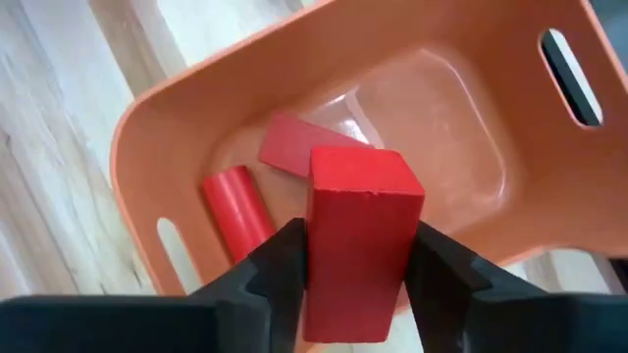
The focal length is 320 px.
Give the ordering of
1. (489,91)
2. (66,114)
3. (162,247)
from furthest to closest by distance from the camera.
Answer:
1. (66,114)
2. (489,91)
3. (162,247)

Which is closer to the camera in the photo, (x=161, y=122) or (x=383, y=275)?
(x=383, y=275)

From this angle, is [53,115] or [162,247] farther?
[53,115]

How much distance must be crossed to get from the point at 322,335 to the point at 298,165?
0.096m

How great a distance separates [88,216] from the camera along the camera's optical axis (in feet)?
0.722

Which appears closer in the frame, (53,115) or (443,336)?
(443,336)

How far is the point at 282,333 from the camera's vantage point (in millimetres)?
75

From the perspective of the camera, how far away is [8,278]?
0.225 m

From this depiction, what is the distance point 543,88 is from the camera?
151 mm

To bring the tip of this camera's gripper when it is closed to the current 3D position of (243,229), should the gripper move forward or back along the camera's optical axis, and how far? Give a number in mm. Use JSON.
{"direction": "forward", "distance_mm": 70}

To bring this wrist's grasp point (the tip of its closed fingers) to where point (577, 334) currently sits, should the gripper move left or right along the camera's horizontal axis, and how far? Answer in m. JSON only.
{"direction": "right", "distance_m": 0.022}

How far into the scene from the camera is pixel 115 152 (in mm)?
134

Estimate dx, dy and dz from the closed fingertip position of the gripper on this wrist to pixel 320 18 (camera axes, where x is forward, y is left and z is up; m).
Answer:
(0.022, 0.010, 0.085)

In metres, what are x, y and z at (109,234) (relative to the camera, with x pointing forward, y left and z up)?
(0.219, 0.145, -0.039)

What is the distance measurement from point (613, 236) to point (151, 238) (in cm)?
19.5

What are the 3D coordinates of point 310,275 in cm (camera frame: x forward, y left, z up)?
(9.0, 0.2, -2.7)

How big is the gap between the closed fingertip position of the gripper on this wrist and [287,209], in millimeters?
100

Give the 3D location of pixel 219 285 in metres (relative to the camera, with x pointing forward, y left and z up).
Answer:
(0.062, 0.019, -0.021)

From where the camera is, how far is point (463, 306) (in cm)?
6.5

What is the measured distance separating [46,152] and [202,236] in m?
0.146

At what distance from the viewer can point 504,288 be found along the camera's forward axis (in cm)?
6.1

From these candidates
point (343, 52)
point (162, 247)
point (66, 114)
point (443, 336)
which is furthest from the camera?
point (66, 114)

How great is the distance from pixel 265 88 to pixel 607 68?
14.7 cm

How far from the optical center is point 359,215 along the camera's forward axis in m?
0.081

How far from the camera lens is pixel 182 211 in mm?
169

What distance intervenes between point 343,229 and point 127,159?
0.108 m

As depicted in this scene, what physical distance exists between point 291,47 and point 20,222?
23.5 cm
